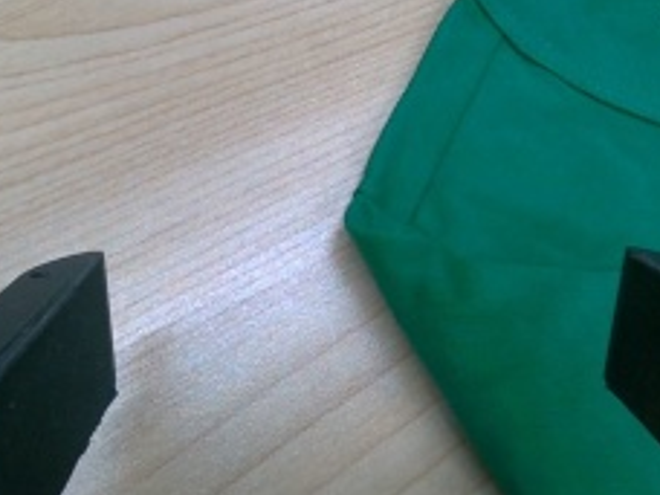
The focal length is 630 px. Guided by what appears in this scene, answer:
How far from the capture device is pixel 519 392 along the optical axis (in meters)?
0.129

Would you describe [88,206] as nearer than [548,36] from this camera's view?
Yes

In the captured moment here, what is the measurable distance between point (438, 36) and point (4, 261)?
11.0cm

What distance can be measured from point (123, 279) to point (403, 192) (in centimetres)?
6.2

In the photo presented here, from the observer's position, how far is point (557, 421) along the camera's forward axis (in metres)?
0.129

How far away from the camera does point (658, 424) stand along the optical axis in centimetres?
8.9

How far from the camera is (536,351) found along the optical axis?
5.20 inches

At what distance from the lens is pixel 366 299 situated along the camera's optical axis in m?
0.134

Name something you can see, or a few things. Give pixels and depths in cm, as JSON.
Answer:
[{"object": "green T-shirt", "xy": [609, 189], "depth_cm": 14.7}]

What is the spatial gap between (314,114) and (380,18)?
32 millimetres

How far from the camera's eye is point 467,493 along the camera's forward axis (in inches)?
4.92

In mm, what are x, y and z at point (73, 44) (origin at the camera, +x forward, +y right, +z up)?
(143, -60, 47)

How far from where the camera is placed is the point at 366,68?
151mm

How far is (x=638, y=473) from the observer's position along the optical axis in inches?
5.05

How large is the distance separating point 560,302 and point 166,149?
9.2 cm

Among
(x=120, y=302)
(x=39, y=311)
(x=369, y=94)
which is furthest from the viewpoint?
(x=369, y=94)

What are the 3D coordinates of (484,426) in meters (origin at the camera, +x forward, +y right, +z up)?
(0.126, 0.030, -0.035)

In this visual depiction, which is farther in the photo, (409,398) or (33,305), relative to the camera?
(409,398)
